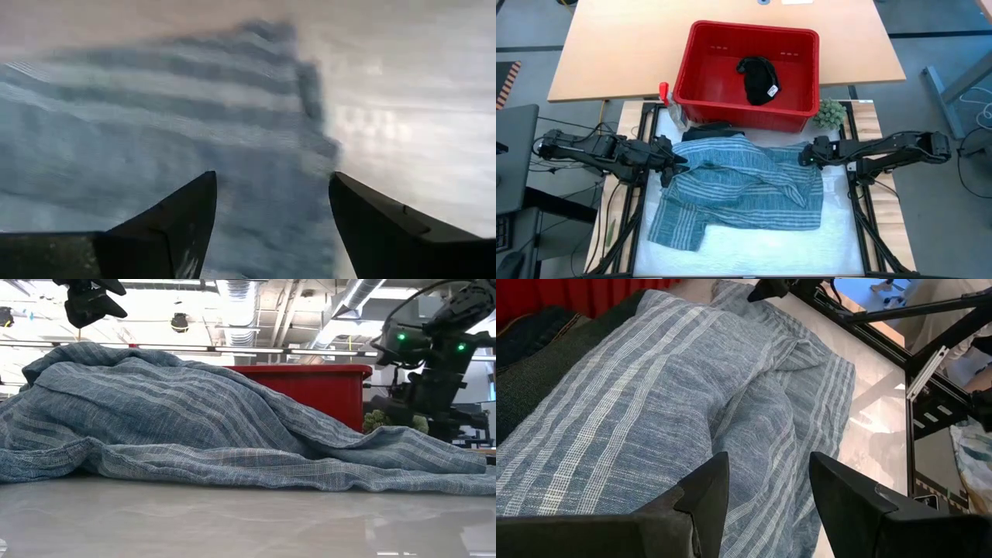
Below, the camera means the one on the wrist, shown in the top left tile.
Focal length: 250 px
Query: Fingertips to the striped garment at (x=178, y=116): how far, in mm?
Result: 66 millimetres
